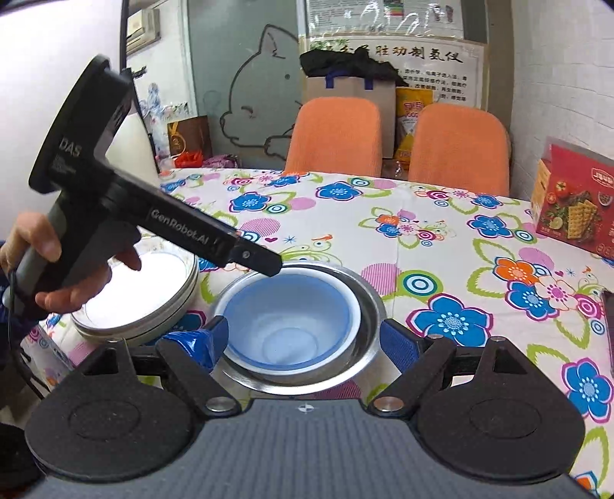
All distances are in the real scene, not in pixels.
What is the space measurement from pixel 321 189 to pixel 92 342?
17.87 inches

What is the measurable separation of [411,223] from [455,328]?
206mm

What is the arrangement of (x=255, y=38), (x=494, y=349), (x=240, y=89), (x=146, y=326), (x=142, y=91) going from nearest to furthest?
(x=494, y=349) < (x=146, y=326) < (x=255, y=38) < (x=240, y=89) < (x=142, y=91)

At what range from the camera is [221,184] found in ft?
1.990

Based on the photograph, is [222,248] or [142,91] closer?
[222,248]

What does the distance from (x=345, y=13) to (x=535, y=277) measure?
4.631 feet

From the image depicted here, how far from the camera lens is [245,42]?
1306 millimetres

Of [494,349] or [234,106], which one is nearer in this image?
[494,349]

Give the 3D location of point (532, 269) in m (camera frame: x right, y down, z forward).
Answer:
(0.302, 0.021, 0.296)

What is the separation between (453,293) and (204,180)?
578 mm

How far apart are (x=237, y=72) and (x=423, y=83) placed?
1.054 m

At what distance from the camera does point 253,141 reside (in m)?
1.663

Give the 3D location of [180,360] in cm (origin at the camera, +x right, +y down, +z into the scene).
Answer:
(-3.7, 3.1, 7.5)

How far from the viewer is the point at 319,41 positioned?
3.790ft

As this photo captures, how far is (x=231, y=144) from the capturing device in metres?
1.730

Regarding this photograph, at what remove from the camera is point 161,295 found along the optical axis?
306 millimetres

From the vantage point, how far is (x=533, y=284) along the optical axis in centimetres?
27.5

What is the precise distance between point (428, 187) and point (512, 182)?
2.761 feet

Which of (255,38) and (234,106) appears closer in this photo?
(255,38)

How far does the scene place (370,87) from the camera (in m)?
1.066

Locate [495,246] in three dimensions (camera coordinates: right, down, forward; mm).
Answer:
(271, -10, 347)

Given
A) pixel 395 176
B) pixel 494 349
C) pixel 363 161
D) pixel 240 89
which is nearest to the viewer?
pixel 494 349

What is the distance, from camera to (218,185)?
601 millimetres
